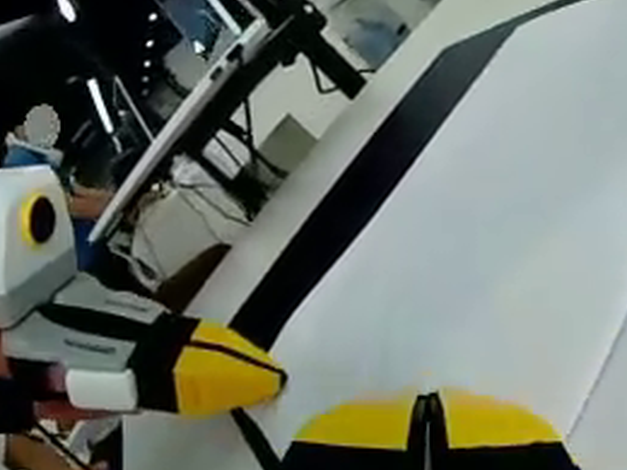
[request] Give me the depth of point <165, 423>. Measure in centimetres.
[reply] ~34.3 centimetres
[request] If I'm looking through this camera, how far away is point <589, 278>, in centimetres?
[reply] ~11.9 centimetres
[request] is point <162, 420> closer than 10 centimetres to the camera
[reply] no
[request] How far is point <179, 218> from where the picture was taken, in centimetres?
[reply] ~175.0 centimetres
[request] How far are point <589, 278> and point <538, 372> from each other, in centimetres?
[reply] ~2.9 centimetres
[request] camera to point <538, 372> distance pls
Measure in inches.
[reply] ~4.5 inches
